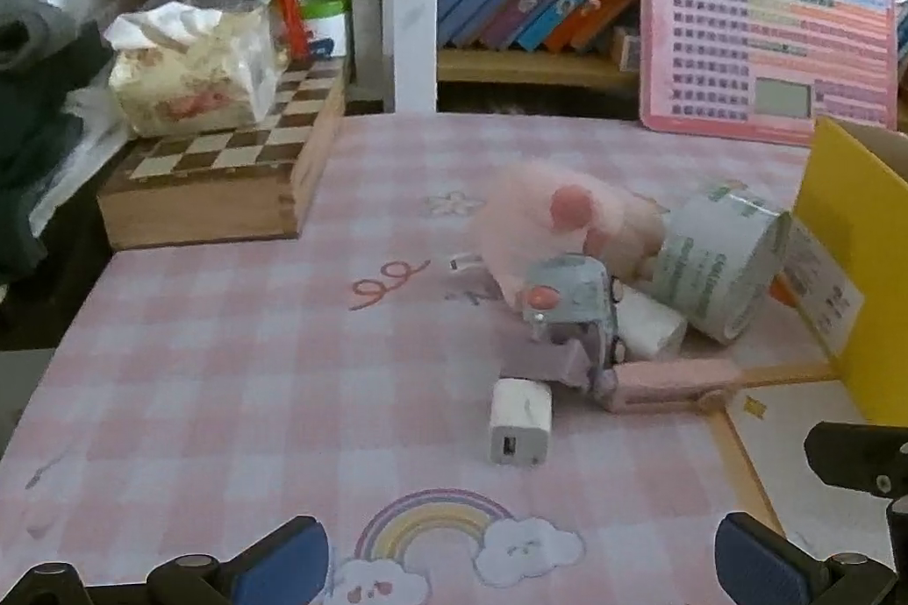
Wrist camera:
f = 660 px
Prompt: If the picture were rotated 90 degrees to the left, would the white charger sit above or below the tape roll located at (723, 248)?
Response: below

Prompt: Suppose a robot drags the tape roll a little to the left. Relative to the image, is that away from the centre or toward the centre?
Response: toward the centre

Prompt: Suppose you set the white charger and the pink board located at (757, 39) one over the other. Which one could be fully concealed beneath the other, the white charger or the pink board located at (757, 39)?
Response: the white charger

Prompt: If someone claimed the pink board located at (757, 39) is smaller than the white charger, would they be in error?
Response: yes

Prompt: Relative to the pink board located at (757, 39), is the camera's pointing error a leftward one?
Response: yes

